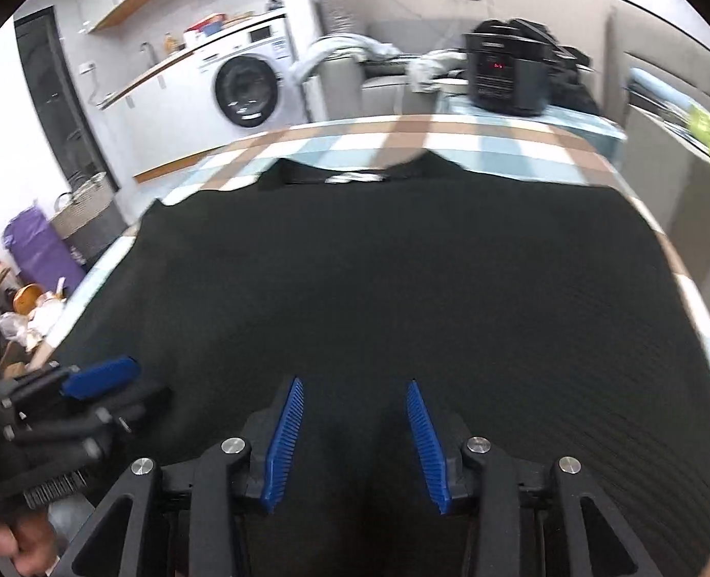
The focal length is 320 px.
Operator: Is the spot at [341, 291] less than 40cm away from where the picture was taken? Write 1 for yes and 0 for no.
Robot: 1
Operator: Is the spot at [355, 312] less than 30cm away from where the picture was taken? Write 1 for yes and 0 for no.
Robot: 1
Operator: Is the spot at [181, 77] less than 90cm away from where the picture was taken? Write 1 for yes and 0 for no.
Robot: 0
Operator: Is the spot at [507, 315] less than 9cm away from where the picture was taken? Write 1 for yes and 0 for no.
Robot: 0
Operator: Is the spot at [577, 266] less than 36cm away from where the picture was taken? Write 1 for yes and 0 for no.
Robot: 1
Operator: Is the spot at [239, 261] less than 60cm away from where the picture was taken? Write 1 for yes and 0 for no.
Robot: 1
